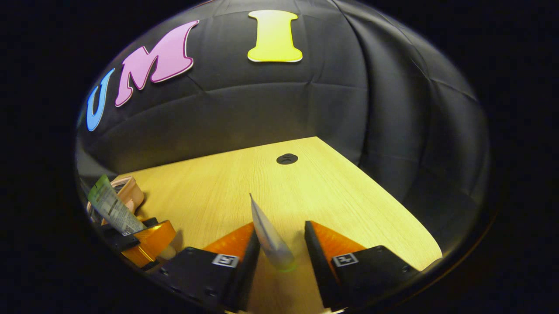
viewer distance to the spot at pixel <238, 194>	25.3 centimeters.
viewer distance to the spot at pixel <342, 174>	26.5 centimeters.
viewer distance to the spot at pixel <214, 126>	38.8 centimeters.
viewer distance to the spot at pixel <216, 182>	30.1 centimeters.
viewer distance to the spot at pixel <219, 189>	27.3 centimeters.
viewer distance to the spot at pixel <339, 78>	36.6 centimeters.
